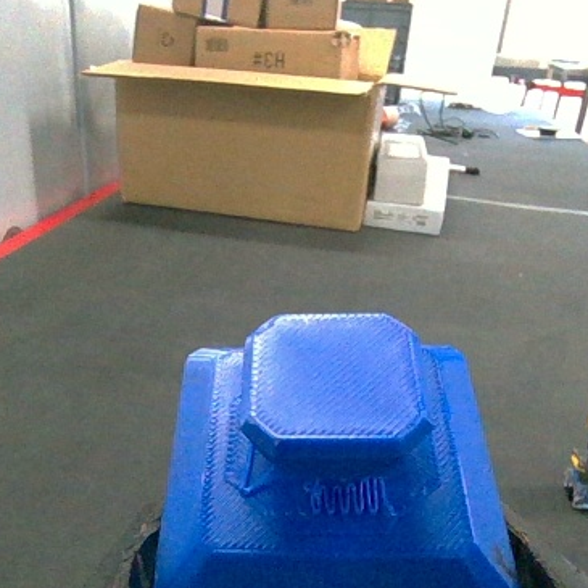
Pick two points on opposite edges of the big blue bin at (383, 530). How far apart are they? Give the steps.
Real size ≈ 4.1 cm
Edge pixels: (161, 530), (505, 530)
Apparent size = 505 - 161 = 344 px
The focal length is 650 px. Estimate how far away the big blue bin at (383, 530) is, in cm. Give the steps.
Distance = focal length · real size / apparent size = 650 · 4.1 / 344 = 7.7 cm
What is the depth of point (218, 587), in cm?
7.5
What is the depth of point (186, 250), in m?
1.04
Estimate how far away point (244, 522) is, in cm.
7.6
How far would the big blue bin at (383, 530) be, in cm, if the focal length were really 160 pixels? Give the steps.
Distance = focal length · real size / apparent size = 160 · 4.1 / 344 = 1.9 cm
